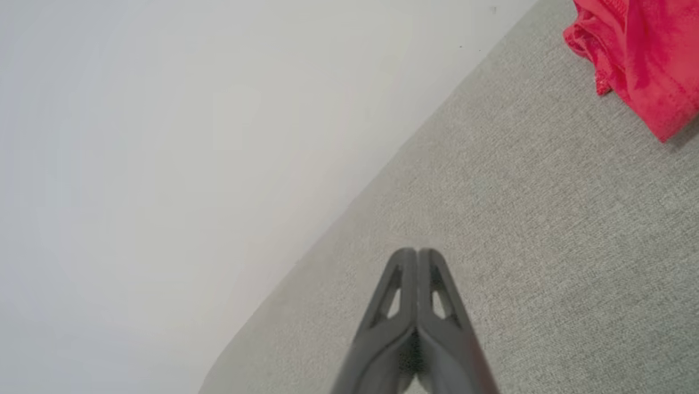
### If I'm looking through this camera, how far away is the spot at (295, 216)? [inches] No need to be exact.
Close to 28 inches.

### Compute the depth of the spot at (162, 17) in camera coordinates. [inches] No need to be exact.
Close to 22 inches.

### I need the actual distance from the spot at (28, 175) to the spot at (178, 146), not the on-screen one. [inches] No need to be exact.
roughly 9 inches

